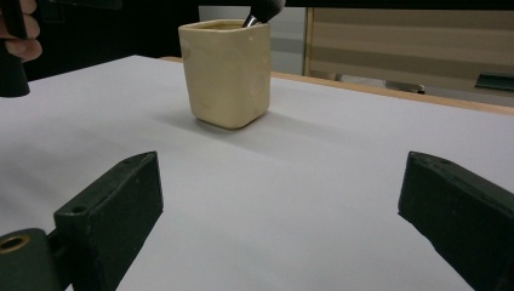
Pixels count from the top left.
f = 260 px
> Would the cup @ column 227, row 73 make it through a 20 centimetres-wide passage? Write 1 for yes and 0 for no.
1
> How far away from the viewer does the cup @ column 227, row 73 sit?
26.6 centimetres or so.
